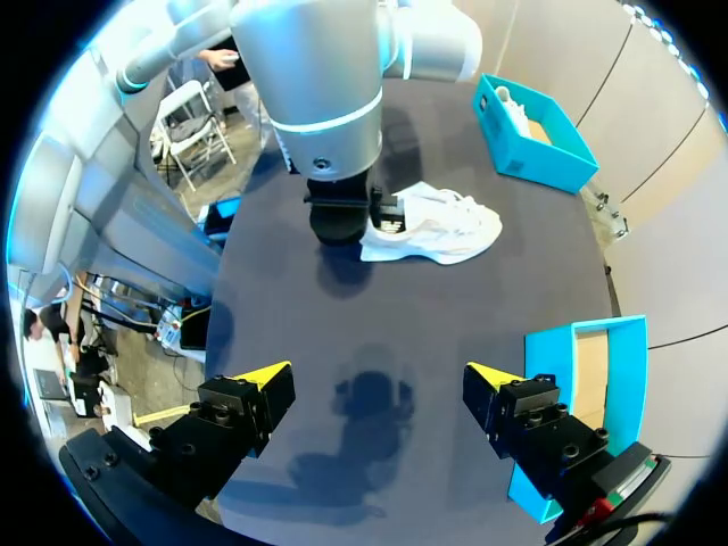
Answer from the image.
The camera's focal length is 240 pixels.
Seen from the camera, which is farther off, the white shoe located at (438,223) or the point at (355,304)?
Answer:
The point at (355,304).
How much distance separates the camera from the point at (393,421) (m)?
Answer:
0.360 metres.
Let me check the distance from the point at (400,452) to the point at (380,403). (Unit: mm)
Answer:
104 millimetres.
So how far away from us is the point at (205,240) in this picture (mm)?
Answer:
712 millimetres.
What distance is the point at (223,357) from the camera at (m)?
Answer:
0.385 metres.
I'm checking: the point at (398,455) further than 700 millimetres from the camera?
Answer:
No.
